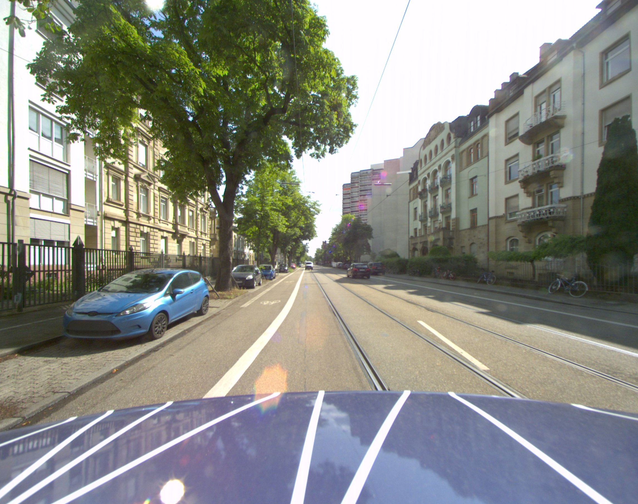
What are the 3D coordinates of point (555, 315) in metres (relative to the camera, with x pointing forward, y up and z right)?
(7.79, -2.02, 7.47)

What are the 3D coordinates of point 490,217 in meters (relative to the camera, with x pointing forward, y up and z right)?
(24.54, 3.26, 16.69)

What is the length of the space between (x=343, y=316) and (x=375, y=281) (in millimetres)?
14086

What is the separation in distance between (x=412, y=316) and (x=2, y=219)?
59.8 ft

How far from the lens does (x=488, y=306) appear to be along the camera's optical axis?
9440 millimetres

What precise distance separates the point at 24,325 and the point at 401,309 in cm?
1056

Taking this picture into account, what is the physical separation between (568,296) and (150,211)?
29.2 metres

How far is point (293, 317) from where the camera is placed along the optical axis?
7742mm

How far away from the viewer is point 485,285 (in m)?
16.7

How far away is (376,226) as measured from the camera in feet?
240

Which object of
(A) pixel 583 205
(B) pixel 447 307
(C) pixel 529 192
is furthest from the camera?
(C) pixel 529 192

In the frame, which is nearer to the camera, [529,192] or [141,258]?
[141,258]

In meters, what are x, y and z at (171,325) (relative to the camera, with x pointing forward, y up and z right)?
(5.96, -1.74, -3.48)

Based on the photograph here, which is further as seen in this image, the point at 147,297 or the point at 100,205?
the point at 100,205

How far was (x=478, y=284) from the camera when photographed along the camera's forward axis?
55.4 ft

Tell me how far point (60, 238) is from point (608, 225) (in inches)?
1062

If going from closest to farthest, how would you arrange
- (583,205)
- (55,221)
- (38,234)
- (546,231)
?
(38,234), (55,221), (583,205), (546,231)

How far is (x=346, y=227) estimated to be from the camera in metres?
71.9

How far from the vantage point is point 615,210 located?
33.5ft

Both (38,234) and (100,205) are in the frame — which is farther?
(100,205)

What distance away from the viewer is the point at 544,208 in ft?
58.2

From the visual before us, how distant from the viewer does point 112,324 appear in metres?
4.72

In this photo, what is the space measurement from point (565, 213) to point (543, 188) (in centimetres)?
297
